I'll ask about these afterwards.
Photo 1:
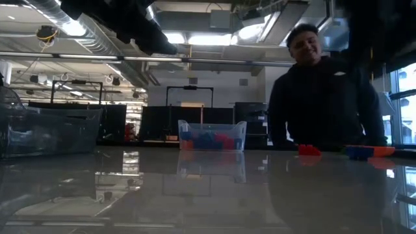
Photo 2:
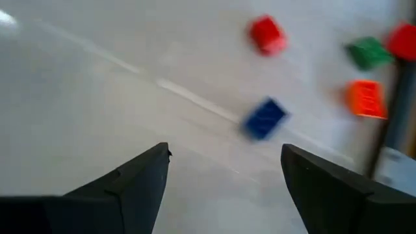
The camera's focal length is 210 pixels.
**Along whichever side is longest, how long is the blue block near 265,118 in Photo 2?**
approximately 2.2 inches

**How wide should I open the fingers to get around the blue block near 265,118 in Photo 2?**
approximately 1.3 inches

